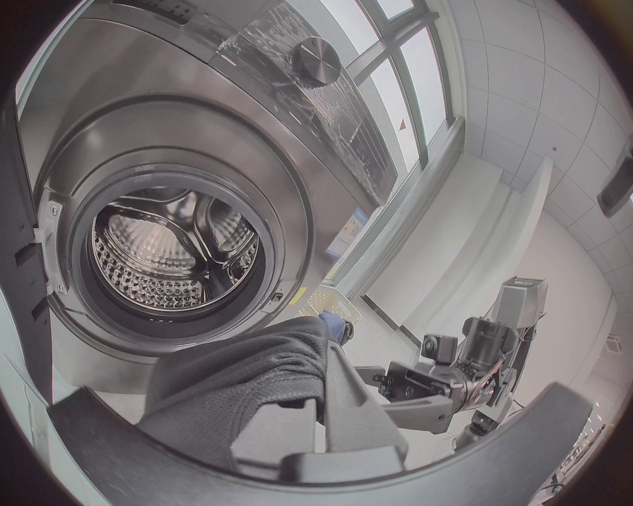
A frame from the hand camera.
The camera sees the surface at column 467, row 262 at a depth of 1.8 metres.
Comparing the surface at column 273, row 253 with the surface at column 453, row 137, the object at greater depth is the surface at column 453, row 137.
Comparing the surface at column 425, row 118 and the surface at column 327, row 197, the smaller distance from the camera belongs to the surface at column 327, row 197.
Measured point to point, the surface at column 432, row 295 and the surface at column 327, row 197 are 2.5 metres apart.
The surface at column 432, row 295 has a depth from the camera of 2.1 metres.
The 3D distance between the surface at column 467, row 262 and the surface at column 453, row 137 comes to 1.6 metres.
